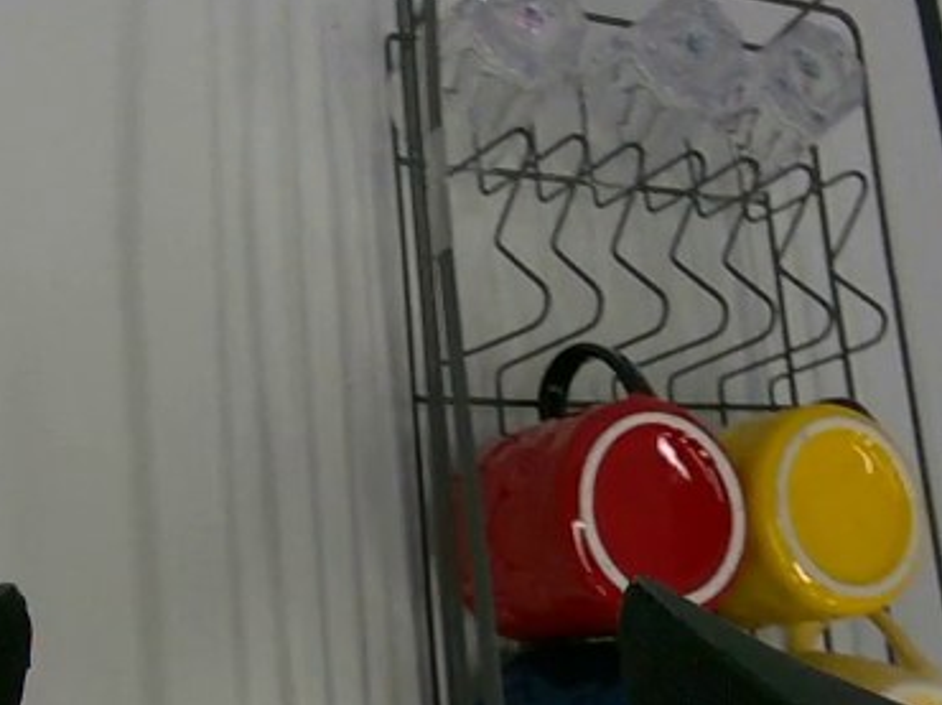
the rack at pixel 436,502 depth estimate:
43.0 cm.
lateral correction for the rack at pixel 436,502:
Right.
